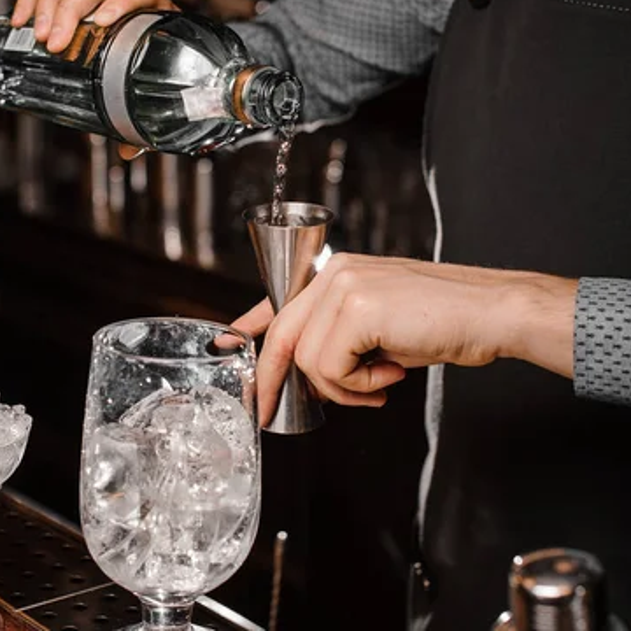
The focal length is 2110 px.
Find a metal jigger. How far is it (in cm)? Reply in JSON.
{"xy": [283, 286], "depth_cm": 128.7}
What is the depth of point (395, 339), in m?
1.239
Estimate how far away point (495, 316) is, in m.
1.242
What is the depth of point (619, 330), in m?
1.262
